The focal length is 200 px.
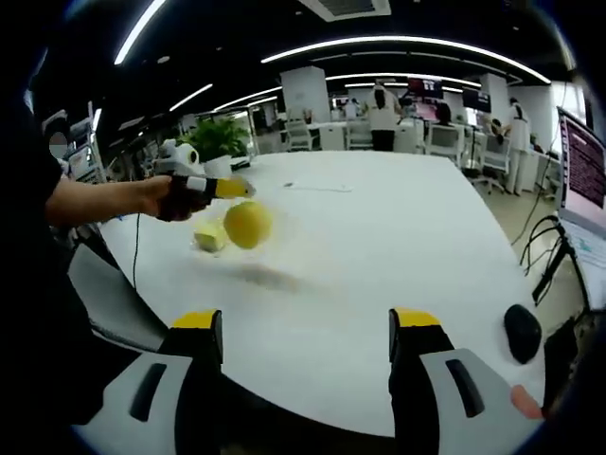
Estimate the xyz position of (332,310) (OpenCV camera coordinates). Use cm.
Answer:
(4.0, 12.3, 26.5)

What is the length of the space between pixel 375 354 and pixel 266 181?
0.745m

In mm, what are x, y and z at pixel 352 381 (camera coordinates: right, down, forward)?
(54, 178, 170)

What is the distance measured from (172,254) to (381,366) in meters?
0.519

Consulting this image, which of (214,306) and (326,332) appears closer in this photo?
(326,332)

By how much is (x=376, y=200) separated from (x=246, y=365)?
494 mm

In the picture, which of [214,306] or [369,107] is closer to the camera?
[214,306]

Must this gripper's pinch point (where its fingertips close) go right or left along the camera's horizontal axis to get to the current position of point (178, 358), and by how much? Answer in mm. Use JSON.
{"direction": "left", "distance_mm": 61}

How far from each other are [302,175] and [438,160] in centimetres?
69.7

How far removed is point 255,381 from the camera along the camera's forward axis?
0.596ft

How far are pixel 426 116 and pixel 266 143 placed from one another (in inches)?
164.48

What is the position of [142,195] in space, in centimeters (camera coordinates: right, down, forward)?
(-27.6, -4.8, 25.5)

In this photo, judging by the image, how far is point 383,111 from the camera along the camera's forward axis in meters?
2.211

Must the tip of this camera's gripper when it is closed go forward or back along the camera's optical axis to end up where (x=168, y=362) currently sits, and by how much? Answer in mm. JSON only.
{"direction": "back", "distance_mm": 78}

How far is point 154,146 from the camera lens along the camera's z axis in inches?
165.10

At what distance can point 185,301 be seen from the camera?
0.996 ft

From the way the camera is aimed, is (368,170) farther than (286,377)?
Yes

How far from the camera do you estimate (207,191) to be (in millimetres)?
286

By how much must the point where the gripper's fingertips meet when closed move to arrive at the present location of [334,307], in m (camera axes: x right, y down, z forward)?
(0.031, 0.065, 0.141)

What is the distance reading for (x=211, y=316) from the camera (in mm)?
94

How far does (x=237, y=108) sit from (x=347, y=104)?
10.364ft

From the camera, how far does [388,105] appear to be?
7.026 ft

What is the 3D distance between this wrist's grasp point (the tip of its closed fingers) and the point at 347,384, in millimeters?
136

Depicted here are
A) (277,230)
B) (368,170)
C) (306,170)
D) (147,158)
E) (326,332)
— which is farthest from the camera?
(147,158)

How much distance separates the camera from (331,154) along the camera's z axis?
1057 mm

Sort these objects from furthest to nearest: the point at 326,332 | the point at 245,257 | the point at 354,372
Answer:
the point at 245,257 → the point at 326,332 → the point at 354,372

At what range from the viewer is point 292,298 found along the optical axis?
0.967ft
